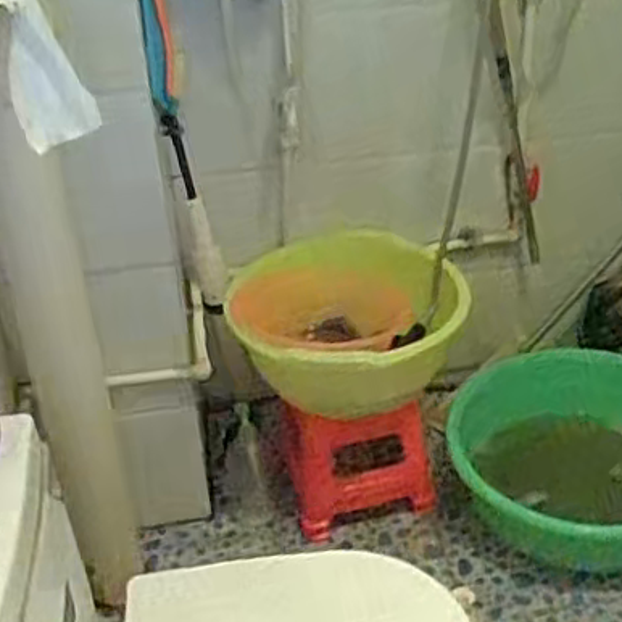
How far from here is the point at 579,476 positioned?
2.018 meters

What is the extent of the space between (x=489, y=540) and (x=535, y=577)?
13.3 centimetres

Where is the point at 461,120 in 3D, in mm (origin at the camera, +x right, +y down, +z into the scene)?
(327, -415, 2062)

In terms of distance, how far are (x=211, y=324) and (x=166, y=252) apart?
283 mm

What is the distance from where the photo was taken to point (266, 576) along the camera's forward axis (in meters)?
1.263

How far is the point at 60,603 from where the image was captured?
107.0 centimetres

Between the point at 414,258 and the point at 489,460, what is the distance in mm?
485

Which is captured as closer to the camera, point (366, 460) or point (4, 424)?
point (4, 424)

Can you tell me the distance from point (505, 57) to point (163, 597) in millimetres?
1355

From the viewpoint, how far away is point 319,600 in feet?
4.086

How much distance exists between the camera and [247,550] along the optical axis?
204.0 cm

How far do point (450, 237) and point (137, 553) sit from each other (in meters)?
0.994

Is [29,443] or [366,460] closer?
[29,443]

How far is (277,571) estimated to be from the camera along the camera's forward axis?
126.5 cm

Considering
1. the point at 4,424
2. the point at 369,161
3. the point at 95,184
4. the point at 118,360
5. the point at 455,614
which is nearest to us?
the point at 4,424

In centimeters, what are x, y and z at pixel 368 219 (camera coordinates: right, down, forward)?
(12.5, -19.9, 207.9)

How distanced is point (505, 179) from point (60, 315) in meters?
1.068

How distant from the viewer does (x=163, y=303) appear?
1807 mm

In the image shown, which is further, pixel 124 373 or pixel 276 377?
pixel 124 373

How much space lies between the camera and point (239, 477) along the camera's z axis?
206.9cm

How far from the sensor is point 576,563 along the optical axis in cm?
188.0

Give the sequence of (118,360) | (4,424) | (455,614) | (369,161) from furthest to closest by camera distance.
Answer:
(369,161), (118,360), (455,614), (4,424)

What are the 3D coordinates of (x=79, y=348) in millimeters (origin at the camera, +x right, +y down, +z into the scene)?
(-422, 69, 1758)
